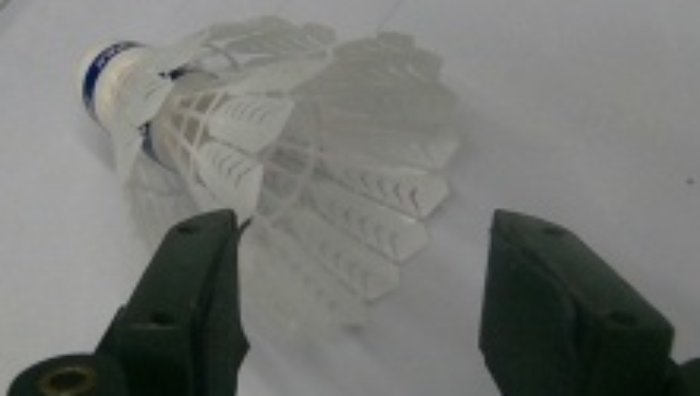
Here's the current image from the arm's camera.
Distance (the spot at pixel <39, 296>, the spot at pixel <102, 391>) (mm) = 132
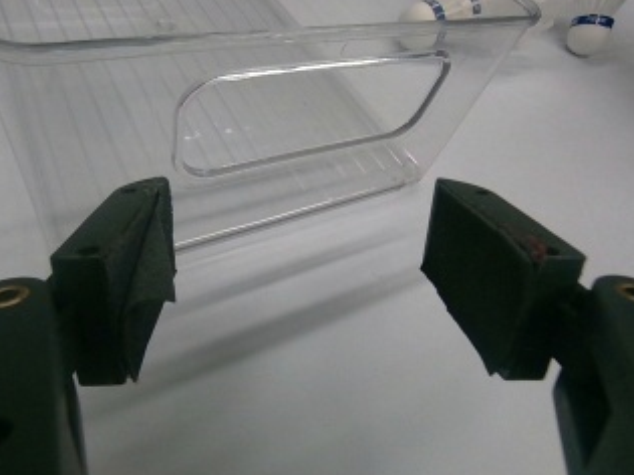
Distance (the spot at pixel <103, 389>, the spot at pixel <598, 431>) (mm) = 112
